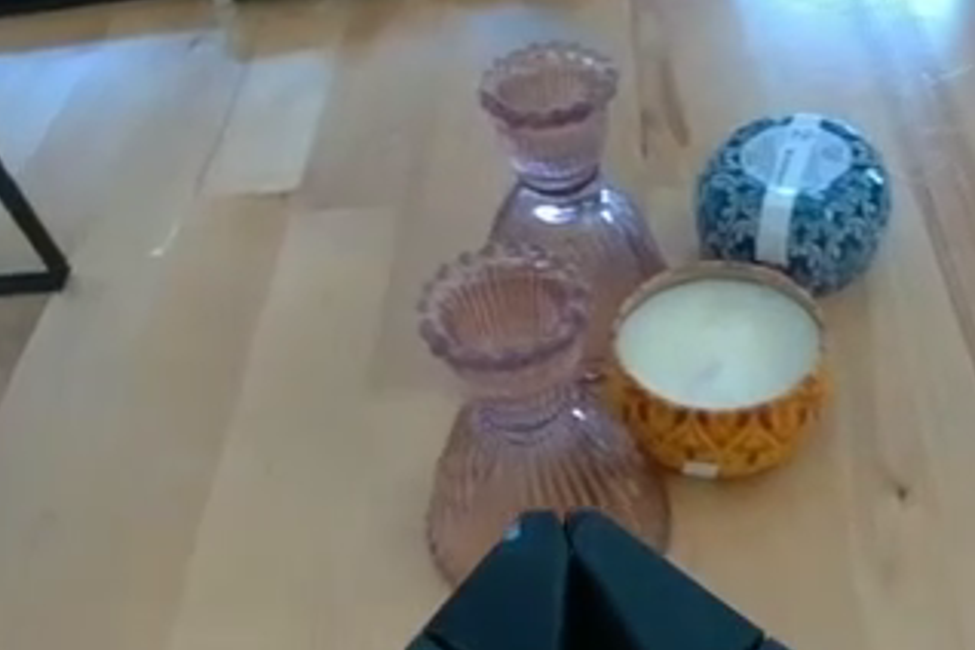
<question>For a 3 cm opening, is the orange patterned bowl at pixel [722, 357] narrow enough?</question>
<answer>No.</answer>
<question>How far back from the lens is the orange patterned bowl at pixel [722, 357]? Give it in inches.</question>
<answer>The orange patterned bowl at pixel [722, 357] lies at roughly 10.9 in from the camera.</answer>
